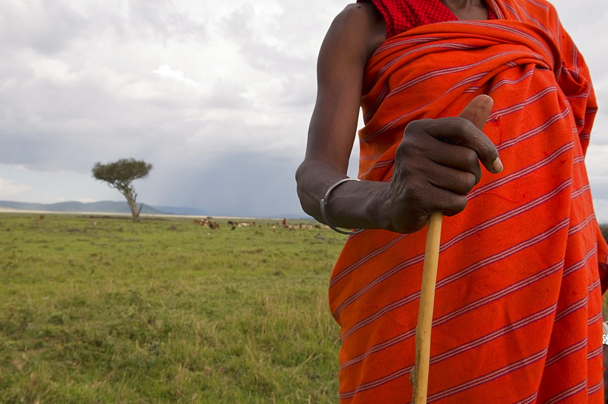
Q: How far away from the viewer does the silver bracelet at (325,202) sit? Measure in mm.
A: 693 mm.
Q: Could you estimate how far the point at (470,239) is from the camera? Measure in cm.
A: 68.7 cm.
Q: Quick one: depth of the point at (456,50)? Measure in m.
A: 0.750 m.
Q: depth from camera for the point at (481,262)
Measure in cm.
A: 67.9 cm.
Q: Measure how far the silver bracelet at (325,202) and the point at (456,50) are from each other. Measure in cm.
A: 25.2 cm.
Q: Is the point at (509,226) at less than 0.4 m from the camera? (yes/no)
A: No.
